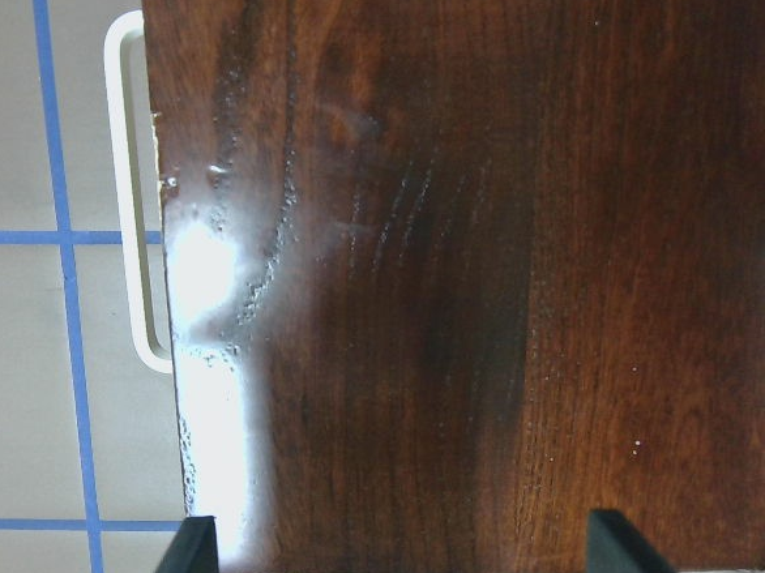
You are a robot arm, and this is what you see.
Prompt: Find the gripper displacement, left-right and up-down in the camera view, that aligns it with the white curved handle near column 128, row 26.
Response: Jog 4 inches to the left and 7 inches up.

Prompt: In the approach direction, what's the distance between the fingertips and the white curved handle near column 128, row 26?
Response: 5 inches in the pointing direction.

